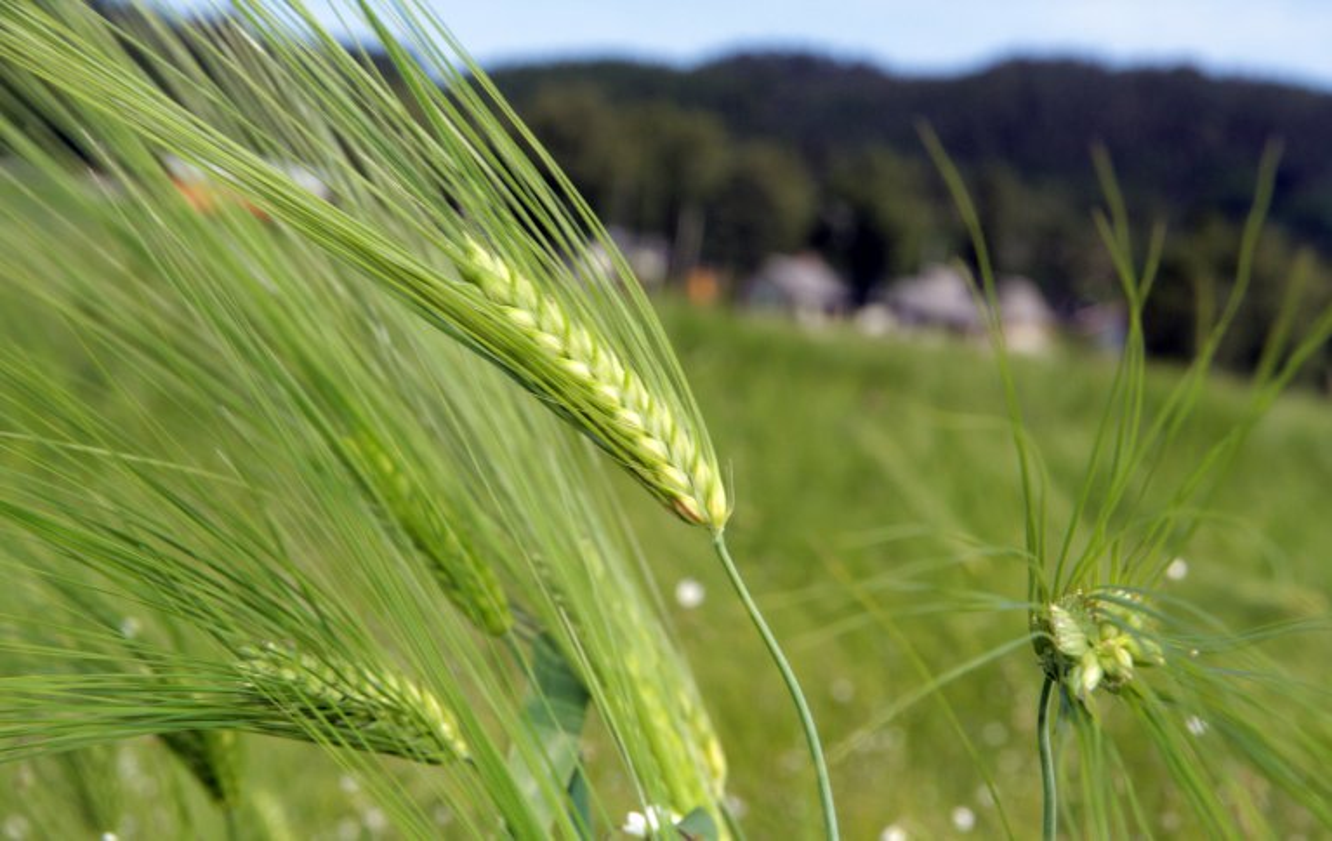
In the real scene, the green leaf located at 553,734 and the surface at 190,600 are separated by 13 cm, point to point.
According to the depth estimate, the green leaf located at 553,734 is 59 cm from the camera.
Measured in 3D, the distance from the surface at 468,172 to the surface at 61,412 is 14 cm.
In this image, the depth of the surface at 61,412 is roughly 52 cm.
